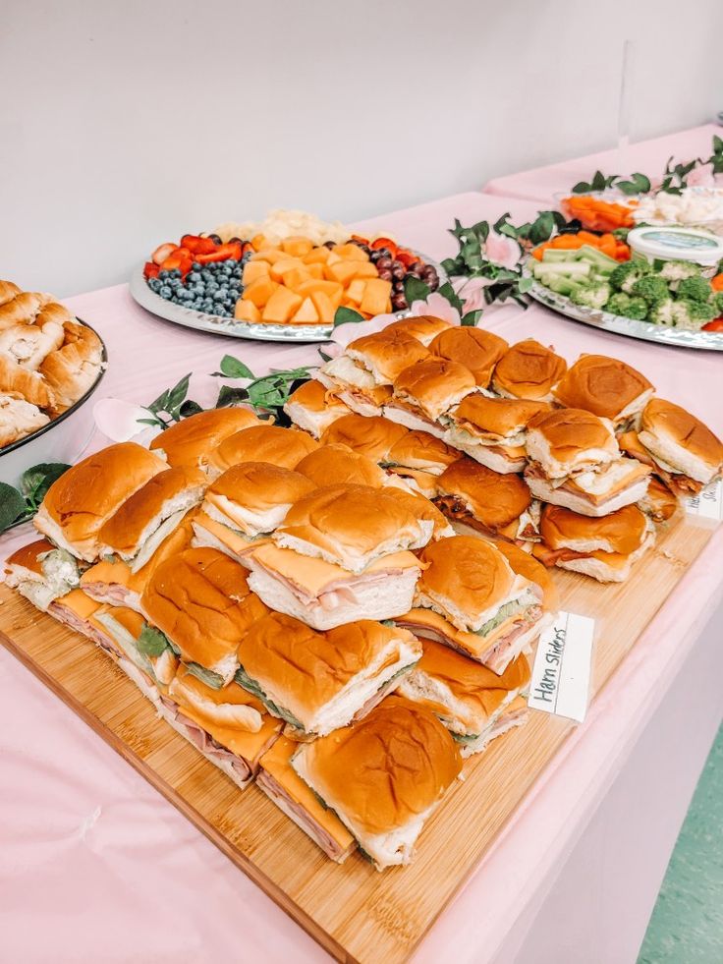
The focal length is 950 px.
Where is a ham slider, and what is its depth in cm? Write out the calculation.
Position in the image: (322, 669)
Edges: (236, 675), (418, 657)
Size in the image = sqrt((418 - 236)^2 + (675 - 657)^2) = 183 px
Physical size ≈ 8.4 cm
Distance from the camera = focal length * physical size / size in the image = 950 * 8.4 / 183 = 43.6 cm
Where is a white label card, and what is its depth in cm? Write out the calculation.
Position in the image: (563, 667)
Edges: (556, 715), (573, 612)
Size in the image = sqrt((573 - 556)^2 + (715 - 612)^2) = 104 px
Physical size ≈ 5.7 cm
Distance from the camera = focal length * physical size / size in the image = 950 * 5.7 / 104 = 52.1 cm
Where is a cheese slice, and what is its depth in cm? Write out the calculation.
Position in the image: (322, 569)
Edges: (251, 557), (420, 567)
Size in the image = sqrt((420 - 251)^2 + (567 - 557)^2) = 169 px
Physical size ≈ 7.9 cm
Distance from the camera = focal length * physical size / size in the image = 950 * 7.9 / 169 = 44.4 cm
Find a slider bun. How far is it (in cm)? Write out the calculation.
Position in the image: (383, 766)
Edges: (314, 788), (456, 745)
Size in the image = sqrt((456 - 314)^2 + (788 - 745)^2) = 148 px
Physical size ≈ 6.6 cm
Distance from the camera = focal length * physical size / size in the image = 950 * 6.6 / 148 = 42.4 cm
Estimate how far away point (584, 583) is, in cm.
57.8
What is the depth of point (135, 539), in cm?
47.6
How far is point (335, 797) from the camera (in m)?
0.415
